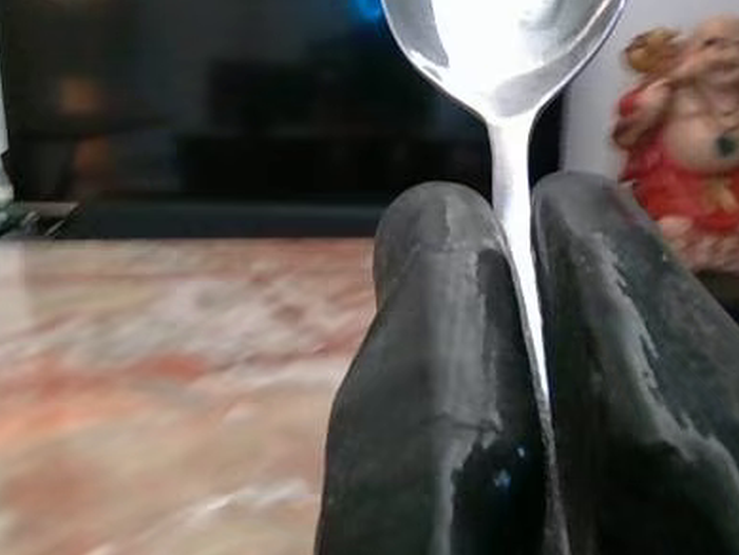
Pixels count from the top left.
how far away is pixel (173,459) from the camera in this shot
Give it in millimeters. 462
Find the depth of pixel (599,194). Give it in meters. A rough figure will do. 0.09
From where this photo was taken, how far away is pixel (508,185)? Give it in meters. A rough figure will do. 0.11
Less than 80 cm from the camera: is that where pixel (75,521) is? yes
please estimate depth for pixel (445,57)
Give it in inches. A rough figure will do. 4
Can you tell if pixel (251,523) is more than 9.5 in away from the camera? yes
